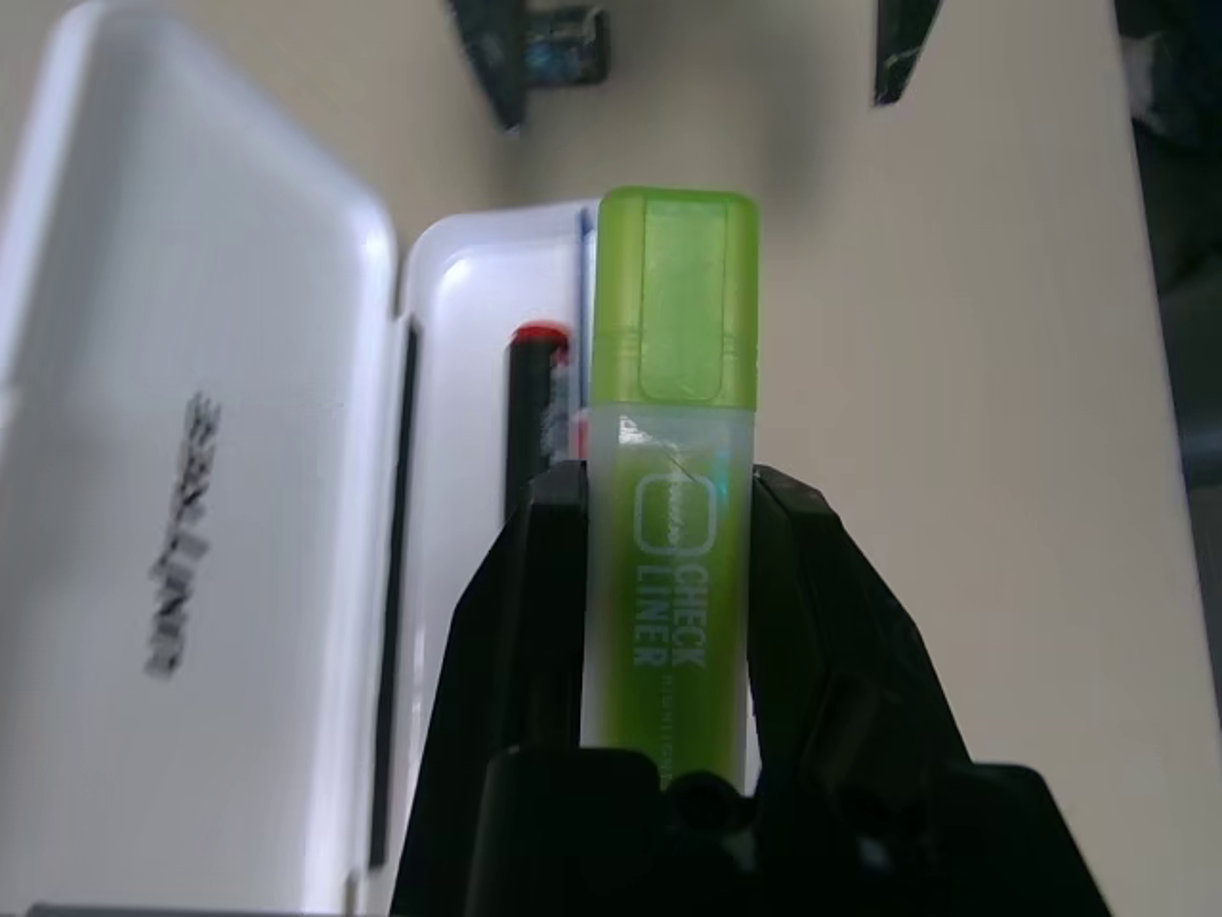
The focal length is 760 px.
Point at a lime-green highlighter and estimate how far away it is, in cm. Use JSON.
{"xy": [667, 461], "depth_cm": 10.5}
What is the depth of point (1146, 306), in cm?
18.3
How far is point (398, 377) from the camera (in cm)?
20.1
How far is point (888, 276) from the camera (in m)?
0.198
